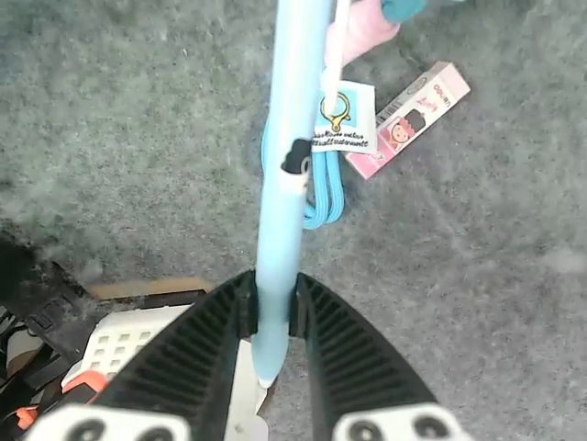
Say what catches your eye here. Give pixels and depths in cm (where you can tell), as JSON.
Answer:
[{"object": "light blue pen", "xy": [285, 138]}, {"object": "white tag", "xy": [345, 115], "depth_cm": 18.3}]

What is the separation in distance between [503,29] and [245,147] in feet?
0.414

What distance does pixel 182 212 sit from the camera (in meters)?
0.208

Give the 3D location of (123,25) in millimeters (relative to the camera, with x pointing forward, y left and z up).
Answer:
(175, 76, 83)

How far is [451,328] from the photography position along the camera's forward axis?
0.239 m

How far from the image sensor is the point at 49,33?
0.575 feet

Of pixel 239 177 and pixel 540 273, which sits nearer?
pixel 239 177

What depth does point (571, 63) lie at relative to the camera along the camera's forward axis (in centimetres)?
18.9

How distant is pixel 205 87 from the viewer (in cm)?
18.6

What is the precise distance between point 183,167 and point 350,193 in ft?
0.271

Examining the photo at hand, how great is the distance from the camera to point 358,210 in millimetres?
210

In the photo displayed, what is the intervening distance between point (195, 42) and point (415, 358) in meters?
0.205

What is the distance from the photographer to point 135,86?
0.185 m

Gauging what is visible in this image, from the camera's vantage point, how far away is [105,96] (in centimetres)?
18.6

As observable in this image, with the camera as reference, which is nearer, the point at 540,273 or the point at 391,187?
the point at 391,187

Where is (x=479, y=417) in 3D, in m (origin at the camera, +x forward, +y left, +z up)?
(0.266, -0.113, -0.126)

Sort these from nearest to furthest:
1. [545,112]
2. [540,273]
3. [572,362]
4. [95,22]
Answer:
[95,22]
[545,112]
[540,273]
[572,362]

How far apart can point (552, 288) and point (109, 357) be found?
0.244 m
